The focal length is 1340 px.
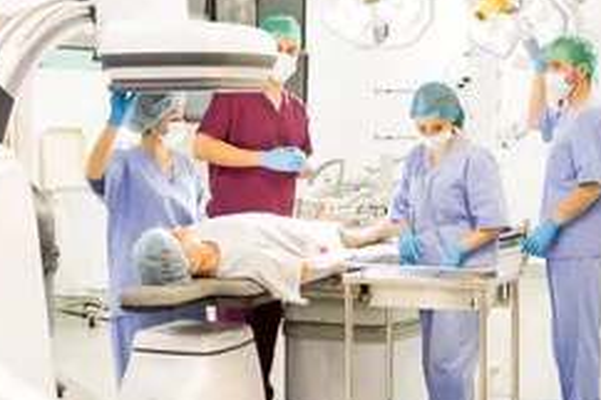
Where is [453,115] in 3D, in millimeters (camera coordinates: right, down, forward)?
(541, -298, 4757)

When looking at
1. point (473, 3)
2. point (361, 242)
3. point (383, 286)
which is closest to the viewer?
point (383, 286)

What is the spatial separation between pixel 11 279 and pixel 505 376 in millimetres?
4064

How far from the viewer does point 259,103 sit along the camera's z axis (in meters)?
5.37

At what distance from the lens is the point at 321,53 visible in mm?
11477

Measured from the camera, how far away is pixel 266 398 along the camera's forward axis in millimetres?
5106

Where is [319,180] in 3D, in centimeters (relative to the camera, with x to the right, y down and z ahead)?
(13, -14, 921)

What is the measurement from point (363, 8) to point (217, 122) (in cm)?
115

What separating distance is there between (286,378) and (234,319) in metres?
0.31

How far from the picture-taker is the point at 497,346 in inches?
288

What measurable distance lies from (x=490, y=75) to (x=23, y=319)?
5.36m

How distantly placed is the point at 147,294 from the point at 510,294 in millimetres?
1152

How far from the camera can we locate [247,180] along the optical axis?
5424 mm

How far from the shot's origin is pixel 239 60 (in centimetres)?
362

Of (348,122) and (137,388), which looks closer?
(137,388)

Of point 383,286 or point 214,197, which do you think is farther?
point 214,197

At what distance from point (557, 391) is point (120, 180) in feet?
8.84

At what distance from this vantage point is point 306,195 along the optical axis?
8.17m

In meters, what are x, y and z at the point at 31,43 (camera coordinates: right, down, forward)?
(-0.72, -0.42, 3.62)

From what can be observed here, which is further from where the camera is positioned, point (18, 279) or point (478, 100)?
point (478, 100)

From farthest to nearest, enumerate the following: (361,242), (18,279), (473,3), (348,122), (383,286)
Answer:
1. (348,122)
2. (473,3)
3. (361,242)
4. (383,286)
5. (18,279)

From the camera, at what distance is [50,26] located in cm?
365

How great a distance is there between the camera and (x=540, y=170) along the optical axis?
1085 centimetres
